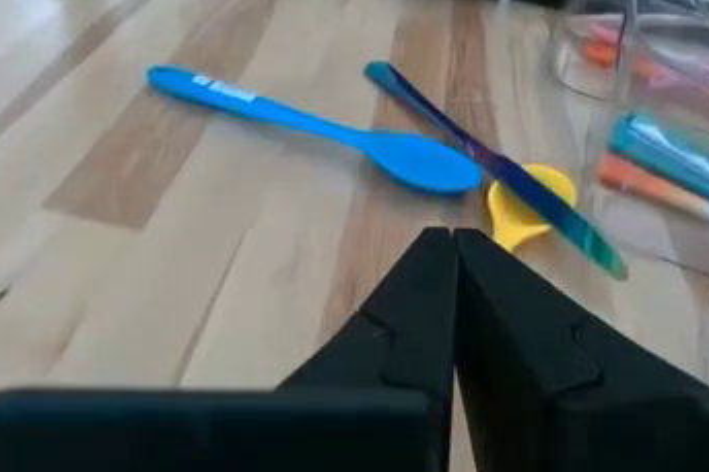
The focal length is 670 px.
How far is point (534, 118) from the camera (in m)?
0.45
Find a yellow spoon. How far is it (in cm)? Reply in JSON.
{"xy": [520, 223], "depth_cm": 33.8}
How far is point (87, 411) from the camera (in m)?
0.04
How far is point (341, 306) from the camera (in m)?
0.28
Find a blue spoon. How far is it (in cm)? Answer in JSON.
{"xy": [415, 157], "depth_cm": 36.4}
